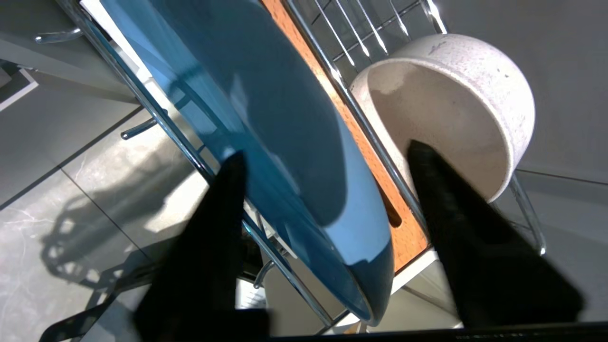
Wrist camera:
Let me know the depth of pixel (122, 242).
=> 70.6 centimeters
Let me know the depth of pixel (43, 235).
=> 68.4 centimeters
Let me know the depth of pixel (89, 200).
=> 68.8 centimeters
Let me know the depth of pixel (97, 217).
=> 69.5 centimeters
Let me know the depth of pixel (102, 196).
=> 69.0 centimeters
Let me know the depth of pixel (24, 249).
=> 68.2 centimeters
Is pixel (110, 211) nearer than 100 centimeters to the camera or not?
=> Yes
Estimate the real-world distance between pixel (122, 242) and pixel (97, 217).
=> 7.7 centimeters
